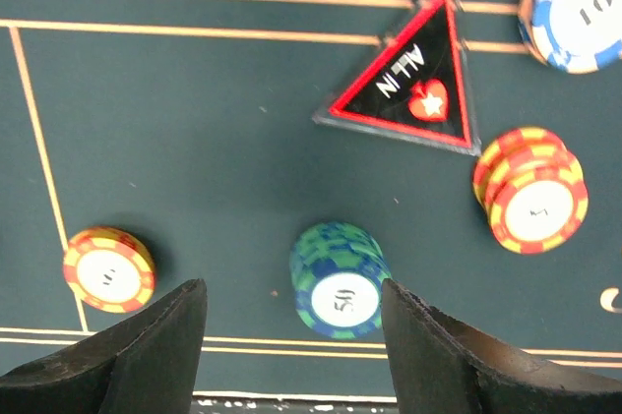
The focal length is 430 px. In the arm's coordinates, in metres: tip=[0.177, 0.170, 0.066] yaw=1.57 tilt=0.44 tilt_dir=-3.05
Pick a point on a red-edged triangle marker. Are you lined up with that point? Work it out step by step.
Red-edged triangle marker: at (410, 88)
Spot straight below the gripper: (294, 275)
Offset right in the picture ~ 0.044 m
Offset up in the picture ~ 0.072 m
Picture right, in the arm's axes = (cos(yaw), sin(yaw)) = (cos(1.57), sin(1.57)) = (0.001, 1.000)
Picture up, in the arm's axes = (-sin(yaw), cos(yaw)) = (-1.000, 0.001)
Move = offset right * picture right + offset up * picture up = 0.044 * (0.001, 1.000) + 0.072 * (-1.000, 0.001) = (-0.072, 0.044) m
Goal = tip + move = (0.177, 0.170) + (-0.072, 0.044) = (0.105, 0.214) m
Distance to move = sqrt((-0.072)**2 + 0.044**2) = 0.084 m
Lined up (within 0.02 m)? 0.084 >= 0.02, so no
